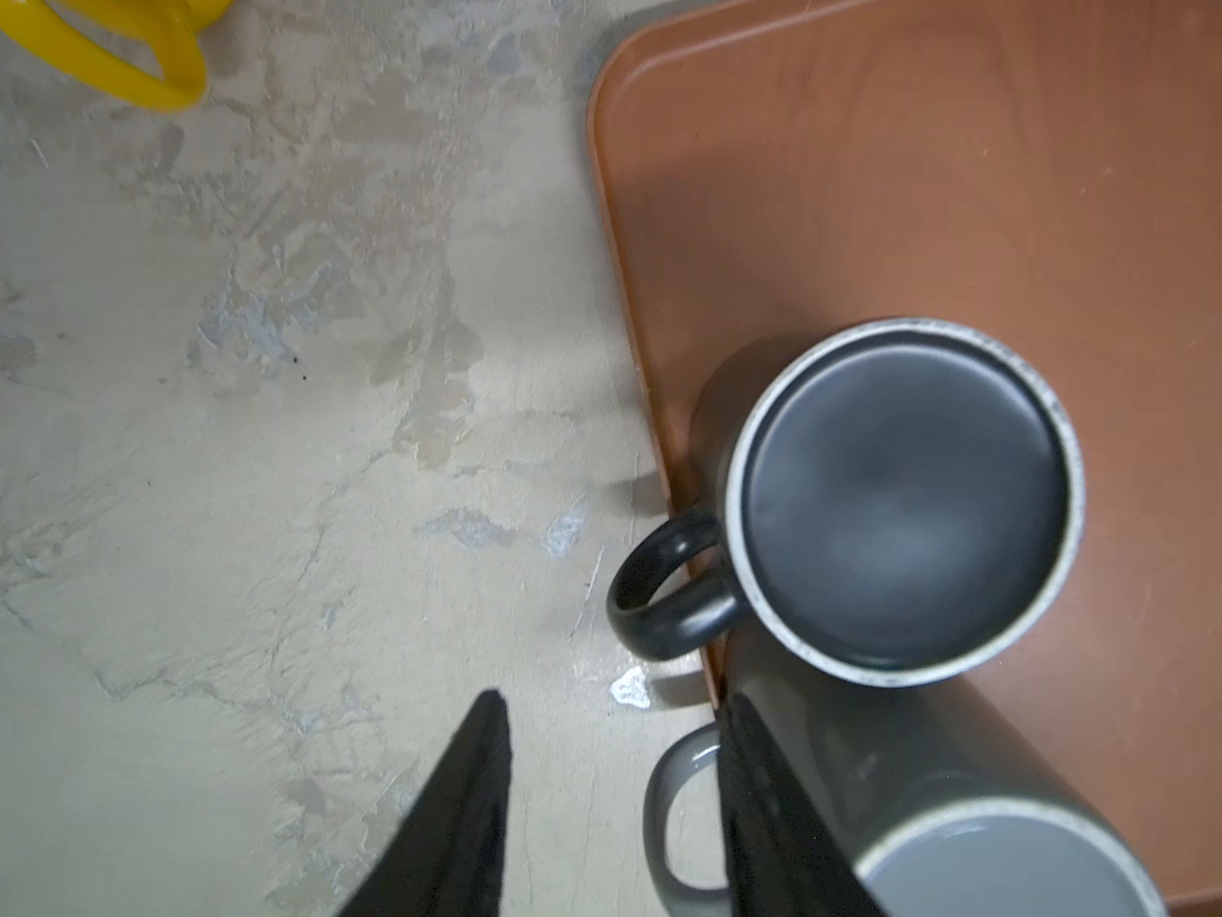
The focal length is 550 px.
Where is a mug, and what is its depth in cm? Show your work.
Location: (887, 460)
Opposite edges: (832, 674), (873, 322)
Apparent size = sqrt((873 - 832)^2 + (674 - 322)^2) = 354 px
Real size: about 7.6 cm
Depth = focal length * real size / apparent size = 550 * 7.6 / 354 = 11.8 cm
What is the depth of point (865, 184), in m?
0.21
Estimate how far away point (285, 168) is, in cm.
22.0
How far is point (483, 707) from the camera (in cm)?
8.3
